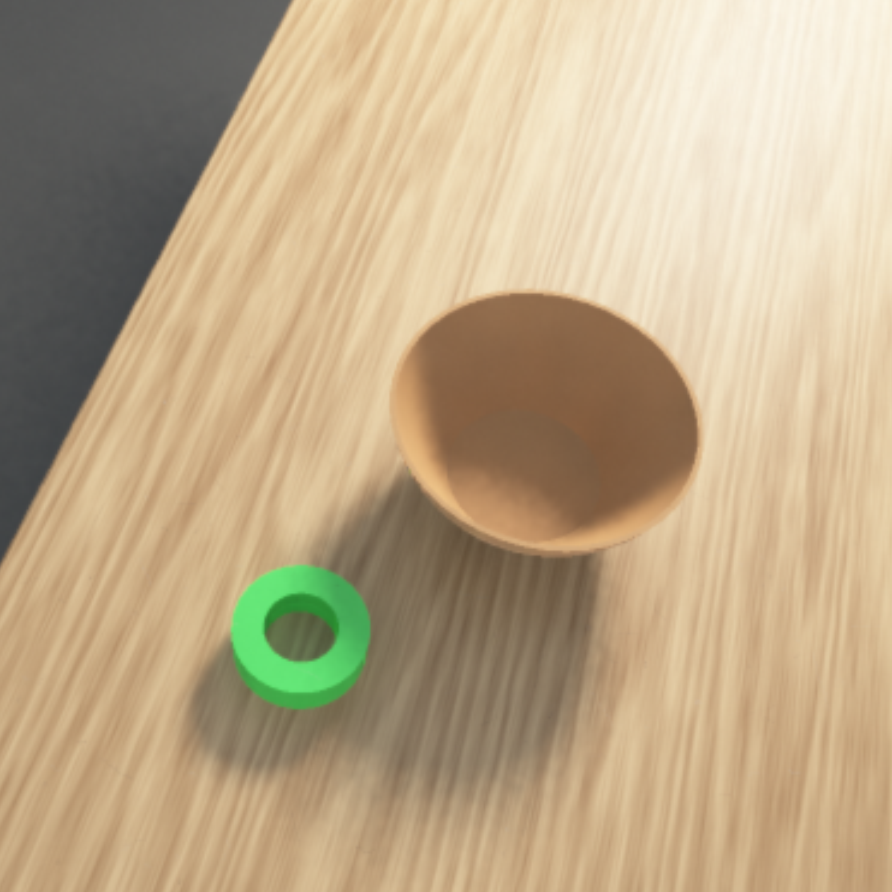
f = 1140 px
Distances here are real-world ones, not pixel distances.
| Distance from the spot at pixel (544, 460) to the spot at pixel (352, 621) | 5.2 inches |
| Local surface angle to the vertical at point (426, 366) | 26 deg |
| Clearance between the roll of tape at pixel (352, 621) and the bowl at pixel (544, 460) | 2.0 inches |
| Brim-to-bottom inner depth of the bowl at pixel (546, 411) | 2.1 inches |
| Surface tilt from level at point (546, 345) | 60 deg |
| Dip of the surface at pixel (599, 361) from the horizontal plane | 60 deg |
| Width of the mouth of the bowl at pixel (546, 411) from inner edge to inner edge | 5.3 inches |
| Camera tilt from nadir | 34 deg |
